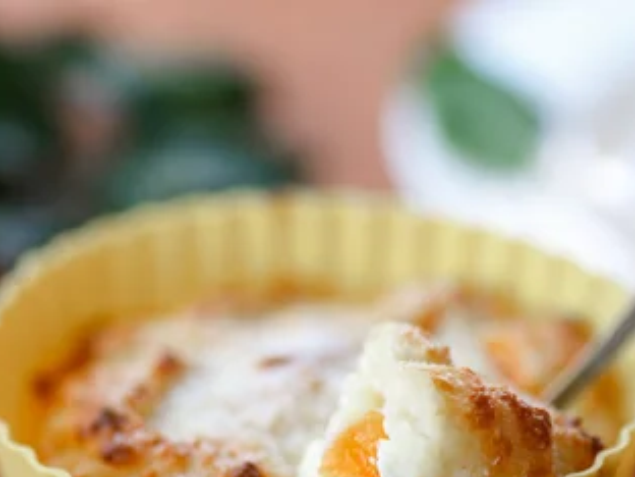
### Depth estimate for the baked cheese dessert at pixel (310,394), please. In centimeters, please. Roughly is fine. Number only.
24

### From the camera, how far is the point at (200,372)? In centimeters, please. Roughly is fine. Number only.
25

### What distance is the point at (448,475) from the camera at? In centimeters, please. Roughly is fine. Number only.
21

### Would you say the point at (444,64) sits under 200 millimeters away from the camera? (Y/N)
N.

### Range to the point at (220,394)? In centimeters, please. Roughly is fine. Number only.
24

